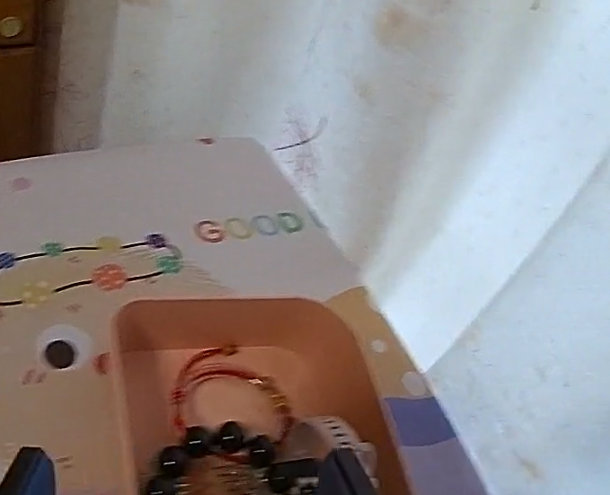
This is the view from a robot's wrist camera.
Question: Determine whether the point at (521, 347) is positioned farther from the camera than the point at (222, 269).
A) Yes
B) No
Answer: B

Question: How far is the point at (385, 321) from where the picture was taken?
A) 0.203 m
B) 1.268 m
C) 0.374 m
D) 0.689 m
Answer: C

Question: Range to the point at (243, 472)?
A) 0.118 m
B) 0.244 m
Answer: B

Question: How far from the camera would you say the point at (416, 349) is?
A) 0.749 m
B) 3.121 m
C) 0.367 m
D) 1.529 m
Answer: C

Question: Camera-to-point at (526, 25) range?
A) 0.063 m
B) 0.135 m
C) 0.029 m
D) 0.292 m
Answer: D

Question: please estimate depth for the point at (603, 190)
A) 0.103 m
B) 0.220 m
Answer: B

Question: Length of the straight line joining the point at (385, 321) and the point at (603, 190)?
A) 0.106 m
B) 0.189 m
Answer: B

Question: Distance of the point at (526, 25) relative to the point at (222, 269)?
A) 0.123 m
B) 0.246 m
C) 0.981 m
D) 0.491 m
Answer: B

